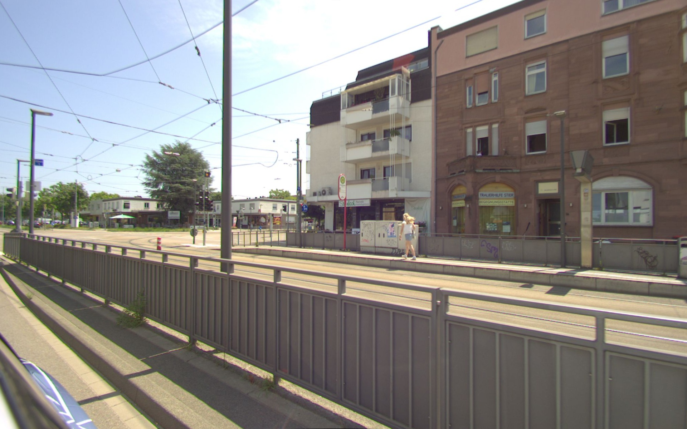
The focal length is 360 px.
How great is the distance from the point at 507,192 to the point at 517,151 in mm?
2409

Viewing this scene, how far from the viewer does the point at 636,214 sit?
17.7 metres

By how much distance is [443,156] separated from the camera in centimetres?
2422

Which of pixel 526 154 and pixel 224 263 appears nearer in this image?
pixel 224 263

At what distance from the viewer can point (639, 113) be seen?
1746 centimetres

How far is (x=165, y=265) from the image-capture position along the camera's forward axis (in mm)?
9443

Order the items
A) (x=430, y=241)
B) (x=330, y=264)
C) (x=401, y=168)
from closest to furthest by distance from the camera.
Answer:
1. (x=330, y=264)
2. (x=430, y=241)
3. (x=401, y=168)

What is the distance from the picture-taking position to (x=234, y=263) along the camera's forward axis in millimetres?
12818

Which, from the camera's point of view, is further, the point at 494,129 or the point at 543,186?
the point at 494,129

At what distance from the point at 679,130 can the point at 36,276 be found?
80.8 feet

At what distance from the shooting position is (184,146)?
7763cm

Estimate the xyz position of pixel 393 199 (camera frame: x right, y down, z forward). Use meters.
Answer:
(4.14, -0.99, 26.86)

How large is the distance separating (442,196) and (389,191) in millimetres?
3549

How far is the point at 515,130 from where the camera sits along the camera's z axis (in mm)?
21234

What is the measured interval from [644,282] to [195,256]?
579 inches

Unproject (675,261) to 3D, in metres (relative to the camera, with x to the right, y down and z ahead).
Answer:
(9.00, 1.24, 9.53)

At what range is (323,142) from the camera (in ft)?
104

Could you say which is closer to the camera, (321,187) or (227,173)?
(227,173)

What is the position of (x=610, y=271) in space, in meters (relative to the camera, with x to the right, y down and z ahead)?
(6.59, 1.37, 8.63)

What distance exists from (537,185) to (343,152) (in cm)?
1352

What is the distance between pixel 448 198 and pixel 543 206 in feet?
18.6

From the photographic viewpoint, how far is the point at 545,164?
65.9 feet

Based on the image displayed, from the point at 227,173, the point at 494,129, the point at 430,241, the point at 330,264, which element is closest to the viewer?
the point at 227,173
